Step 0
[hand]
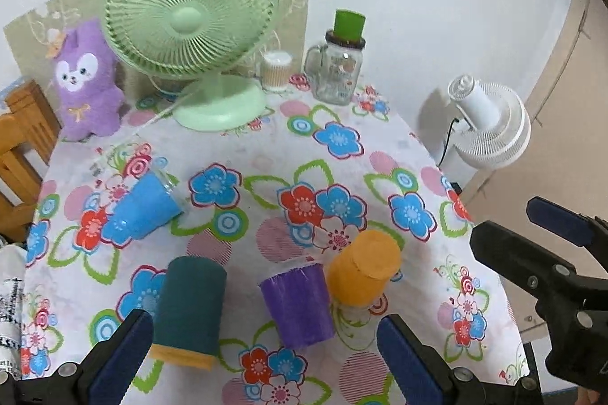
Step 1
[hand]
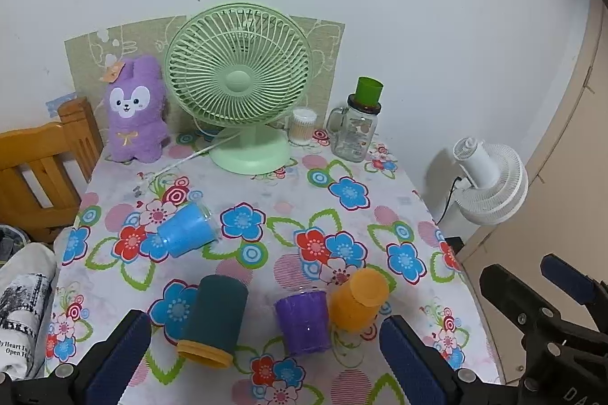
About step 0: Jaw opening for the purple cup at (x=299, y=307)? approximately 5.7cm
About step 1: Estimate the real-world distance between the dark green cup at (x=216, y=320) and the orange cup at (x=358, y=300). approximately 16.4cm
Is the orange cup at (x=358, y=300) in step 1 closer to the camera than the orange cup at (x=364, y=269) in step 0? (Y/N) N
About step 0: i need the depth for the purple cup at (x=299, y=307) approximately 24.1cm
